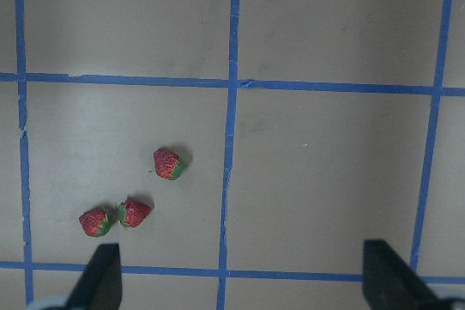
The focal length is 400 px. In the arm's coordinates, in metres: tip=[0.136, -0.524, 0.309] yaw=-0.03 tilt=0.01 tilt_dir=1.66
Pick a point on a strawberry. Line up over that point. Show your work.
Strawberry: pixel (96, 221)
Going straight down, the gripper lands at: (222, 131)
Gap right in the image ≈ -0.147 m
Gap up in the image ≈ -0.099 m
Image right, in the arm's axes = (cos(yaw), sin(yaw)) = (cos(-0.03), sin(-0.03)) = (1.000, -0.030)
Image up, in the arm's axes = (-sin(yaw), cos(yaw)) = (0.030, 1.000)
Move = gap right * image right + gap up * image up = -0.147 * (1.000, -0.030) + (-0.099) * (0.030, 1.000) = (-0.150, -0.095) m
New position = tip + move = (0.136, -0.524) + (-0.150, -0.095) = (-0.014, -0.619) m
Distance to move = sqrt((-0.150)^2 + (-0.095)^2) = 0.178 m
Lined up before moving (within 0.02 m)? 0.178 >= 0.02, so no
